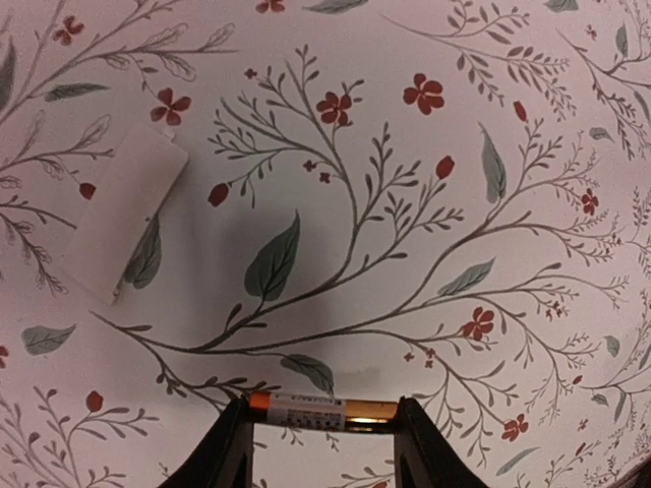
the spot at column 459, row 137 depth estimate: 12 cm.
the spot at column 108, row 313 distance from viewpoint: 11 cm.
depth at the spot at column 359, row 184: 12 cm.
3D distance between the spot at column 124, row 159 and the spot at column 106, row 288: 5 cm.
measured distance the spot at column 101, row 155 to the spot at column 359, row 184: 9 cm.
